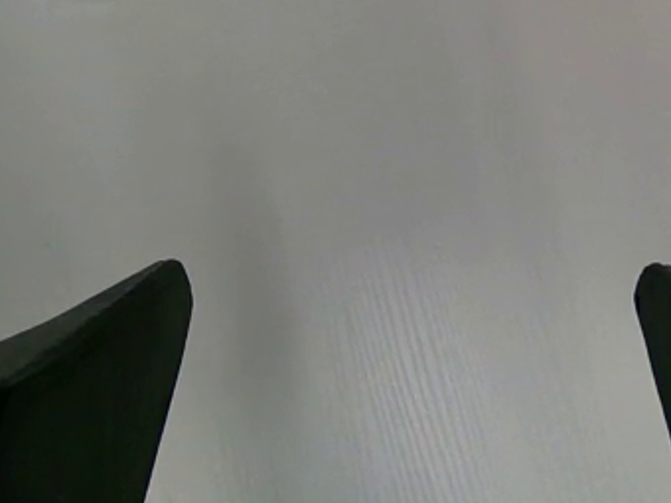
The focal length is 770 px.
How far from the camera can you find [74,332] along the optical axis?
0.358ft

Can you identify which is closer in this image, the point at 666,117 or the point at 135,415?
the point at 135,415

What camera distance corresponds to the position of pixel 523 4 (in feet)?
1.286

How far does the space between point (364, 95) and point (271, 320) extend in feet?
0.384

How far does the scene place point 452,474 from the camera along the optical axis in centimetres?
36.7

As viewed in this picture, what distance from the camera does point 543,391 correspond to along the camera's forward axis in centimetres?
37.6

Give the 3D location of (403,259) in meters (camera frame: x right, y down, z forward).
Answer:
(0.033, 0.003, 0.373)

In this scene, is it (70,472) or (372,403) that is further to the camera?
(372,403)

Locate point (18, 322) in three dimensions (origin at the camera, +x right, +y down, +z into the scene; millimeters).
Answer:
(-134, 29, 350)

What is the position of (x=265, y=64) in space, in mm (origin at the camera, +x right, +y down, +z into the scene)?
(-33, -91, 372)

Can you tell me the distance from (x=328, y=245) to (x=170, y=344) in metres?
0.229

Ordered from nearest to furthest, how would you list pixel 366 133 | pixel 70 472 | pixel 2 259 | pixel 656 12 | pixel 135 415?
pixel 70 472
pixel 135 415
pixel 2 259
pixel 366 133
pixel 656 12

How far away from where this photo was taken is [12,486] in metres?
0.092

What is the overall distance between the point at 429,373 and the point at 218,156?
143mm

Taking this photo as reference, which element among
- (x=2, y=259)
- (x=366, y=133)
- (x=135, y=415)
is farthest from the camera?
(x=366, y=133)

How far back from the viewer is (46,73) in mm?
360

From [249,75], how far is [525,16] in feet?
0.488

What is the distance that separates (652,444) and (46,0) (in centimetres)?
36.2

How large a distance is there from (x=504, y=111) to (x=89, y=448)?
31.6 cm

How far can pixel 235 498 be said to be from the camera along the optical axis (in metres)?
0.355

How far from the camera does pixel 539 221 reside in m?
0.383

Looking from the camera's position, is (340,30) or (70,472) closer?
(70,472)

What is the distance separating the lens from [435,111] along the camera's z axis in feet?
1.250
